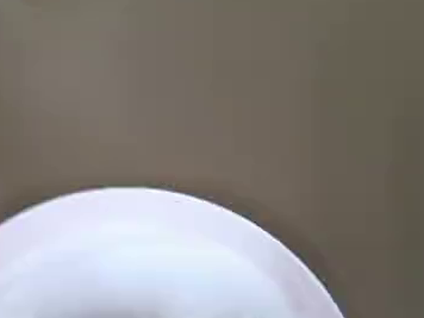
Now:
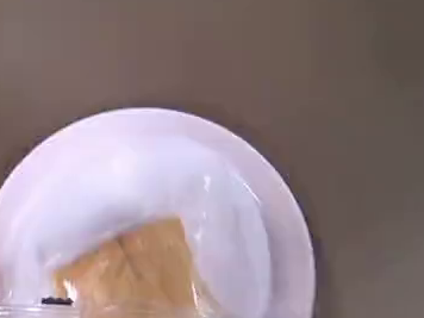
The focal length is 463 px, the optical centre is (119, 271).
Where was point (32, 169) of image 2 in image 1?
[41, 224]
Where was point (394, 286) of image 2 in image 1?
out of view
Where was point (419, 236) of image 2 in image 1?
out of view
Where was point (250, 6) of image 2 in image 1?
[379, 126]
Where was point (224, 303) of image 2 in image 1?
out of view
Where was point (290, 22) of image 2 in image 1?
out of view
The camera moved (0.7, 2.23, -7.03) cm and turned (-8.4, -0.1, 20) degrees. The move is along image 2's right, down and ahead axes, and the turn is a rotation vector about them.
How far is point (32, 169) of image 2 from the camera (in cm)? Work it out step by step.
Match in image 1: (41, 224)
Lens distortion: small
Corrected for the turn = (41, 224) rotated by (8.4, 0.1, -20) degrees = (17, 186)
Disparity in y = 186 - 169 = 17 px
Pixels from centre = 186 - 271 = -85 px
Depth = (focal length * move down - pixels from centre * move ahead) / disparity = (463 * 2.23 - (-85) * (-7.03)) / 17 = (1032.49 - 597.55) / 17 = 434.94 / 17 = 25.6 cm
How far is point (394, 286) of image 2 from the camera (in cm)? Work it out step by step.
Match in image 1: out of view, so can't triangulate
Depth: about 24.9 cm
